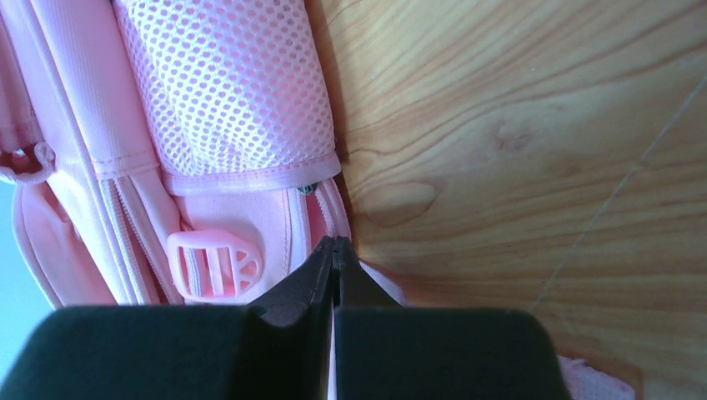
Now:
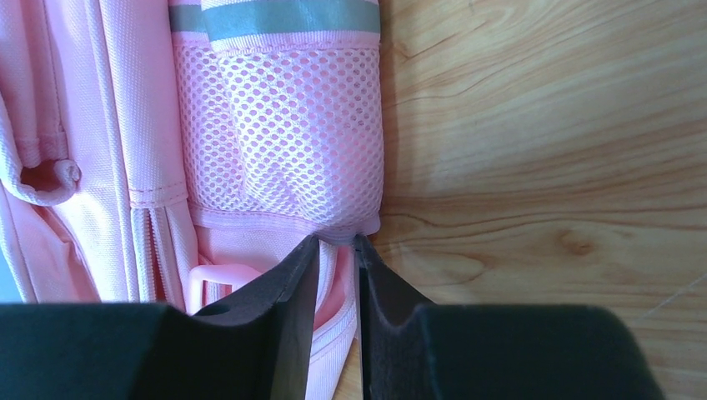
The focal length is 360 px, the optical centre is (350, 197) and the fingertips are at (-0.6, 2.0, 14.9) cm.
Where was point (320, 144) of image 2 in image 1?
[254, 96]
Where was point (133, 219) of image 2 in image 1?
[102, 190]
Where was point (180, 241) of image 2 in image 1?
[151, 209]
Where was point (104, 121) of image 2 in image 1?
[56, 97]
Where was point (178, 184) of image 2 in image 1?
[141, 154]
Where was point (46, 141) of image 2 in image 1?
[23, 127]
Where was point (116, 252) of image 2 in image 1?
[97, 225]
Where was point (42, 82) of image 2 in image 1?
[6, 70]
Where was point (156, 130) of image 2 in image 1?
[105, 100]
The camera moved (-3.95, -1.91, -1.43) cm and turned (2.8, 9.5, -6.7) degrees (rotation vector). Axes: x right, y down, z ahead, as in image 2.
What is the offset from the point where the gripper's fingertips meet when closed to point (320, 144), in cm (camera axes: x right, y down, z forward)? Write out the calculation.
Same point in image 1: (254, 96)
Lens distortion: small
With the camera's turn undone = (254, 96) rotated by (-2.8, -9.5, 6.7) degrees = (201, 95)
Parallax in x = 201 - 320 = -119 px
Pixels from centre = 201 - 350 = -149 px
Depth = (focal length * move right - pixels from centre * move ahead) / parallax = (360 * (-3.95) - (-149) * (-1.43)) / (-119) = (-1422 - 213.07) / (-119) = -1635.07 / (-119) = 13.7 cm
Right of the camera = (x - centre x) * depth / focal length = (320 - 350) * 13.7 / 360 = -1.1 cm
Down from the camera = (y - centre y) * depth / focal length = (144 - 197) * 13.7 / 360 = -2.0 cm
From the fingertips = (right, down, depth) - fingertips = (-1.1, -2.0, 13.7) - (-0.6, 2.0, 14.9) = (-0.5, -4.0, -1.2) cm
Between the fingers? no
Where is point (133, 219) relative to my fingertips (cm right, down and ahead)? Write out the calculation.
Same point in image 1: (102, 190)
Lens distortion: small
With the camera's turn undone = (102, 190) rotated by (-2.8, -9.5, 6.7) degrees = (4, 171)
Parallax in x = 4 - 133 = -129 px
Pixels from centre = 4 - 350 = -346 px
Depth = (focal length * move right - pixels from centre * move ahead) / parallax = (360 * (-3.95) - (-346) * (-1.43)) / (-129) = (-1422 - 494.78) / (-129) = -1916.78 / (-129) = 14.9 cm
Right of the camera = (x - centre x) * depth / focal length = (133 - 350) * 14.9 / 360 = -9.0 cm
Down from the camera = (y - centre y) * depth / focal length = (219 - 197) * 14.9 / 360 = 0.9 cm
From the fingertips = (right, down, depth) - fingertips = (-9.0, 0.9, 14.9) - (-0.6, 2.0, 14.9) = (-8.4, -1.1, 0.0) cm
Between the fingers? no
